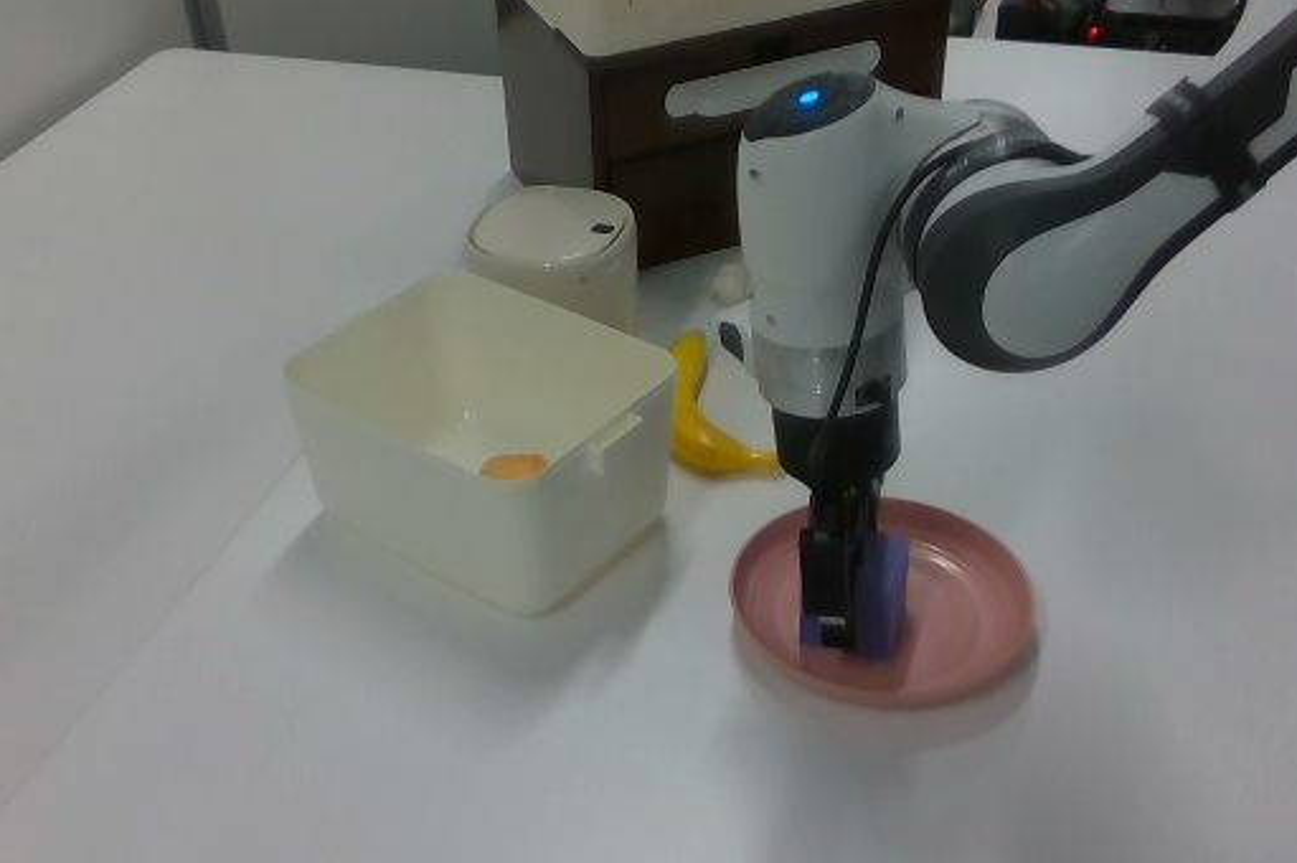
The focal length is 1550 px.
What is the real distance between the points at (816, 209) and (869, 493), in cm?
23.4
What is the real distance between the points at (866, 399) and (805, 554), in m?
0.100
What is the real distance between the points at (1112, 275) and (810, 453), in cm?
21.8
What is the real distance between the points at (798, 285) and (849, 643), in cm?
25.2
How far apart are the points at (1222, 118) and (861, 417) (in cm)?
25.9
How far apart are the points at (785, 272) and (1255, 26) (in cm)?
25.2
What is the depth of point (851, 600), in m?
0.934
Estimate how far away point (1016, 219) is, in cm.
73.5
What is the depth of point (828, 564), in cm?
90.2
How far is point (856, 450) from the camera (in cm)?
89.3
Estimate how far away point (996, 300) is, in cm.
74.0
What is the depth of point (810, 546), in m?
0.900
